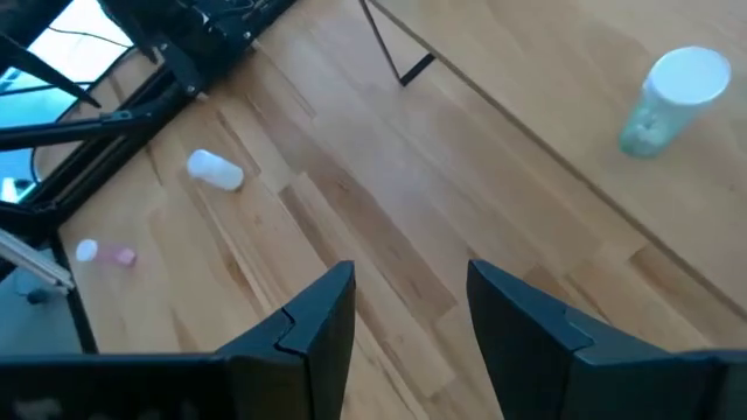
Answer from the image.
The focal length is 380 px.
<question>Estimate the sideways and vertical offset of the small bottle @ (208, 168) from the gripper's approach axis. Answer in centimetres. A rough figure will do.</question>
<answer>21cm left; 5cm down.</answer>
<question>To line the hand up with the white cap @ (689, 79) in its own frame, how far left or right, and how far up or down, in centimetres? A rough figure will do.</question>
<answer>11cm right; 5cm up.</answer>
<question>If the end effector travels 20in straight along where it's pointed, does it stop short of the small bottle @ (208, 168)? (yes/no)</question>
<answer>No.</answer>
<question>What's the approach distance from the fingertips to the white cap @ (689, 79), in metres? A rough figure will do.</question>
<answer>Approximately 0.06m.</answer>
